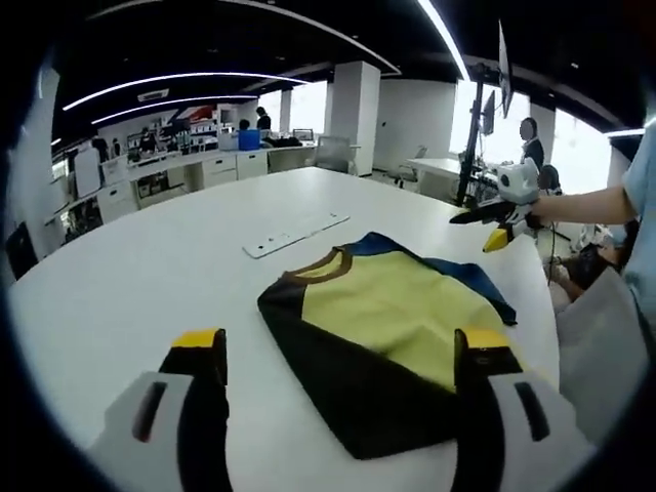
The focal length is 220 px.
What's the depth of the point at (373, 128) in this frame?
Options: 101.3 inches | 172.4 inches | 293.5 inches
Answer: 172.4 inches
What's the depth of the point at (193, 323) in this frame?
Options: 9.2 inches | 5.6 inches
Answer: 9.2 inches
What's the depth of the point at (310, 276) in this frame?
Options: 9.3 inches | 13.5 inches
Answer: 13.5 inches
What's the depth of the point at (336, 242) in this frame?
Options: 18.3 inches | 74.5 inches | 150.3 inches | 36.9 inches
Answer: 18.3 inches
